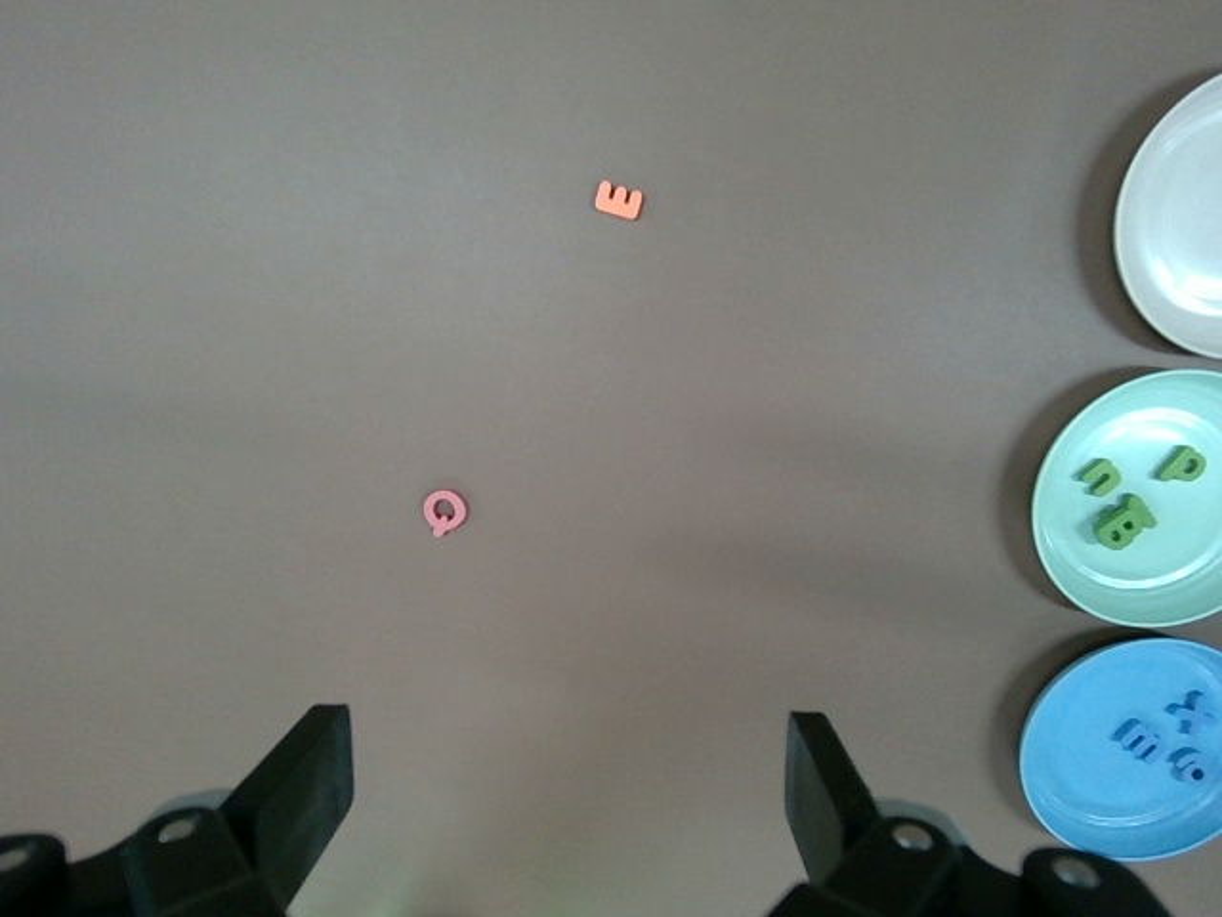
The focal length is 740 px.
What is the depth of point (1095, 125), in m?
0.521
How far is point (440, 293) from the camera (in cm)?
55.8
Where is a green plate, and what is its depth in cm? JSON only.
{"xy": [1138, 574], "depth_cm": 57.7}
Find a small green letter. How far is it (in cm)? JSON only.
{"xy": [1121, 524], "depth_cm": 56.1}
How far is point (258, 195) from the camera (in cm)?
54.7
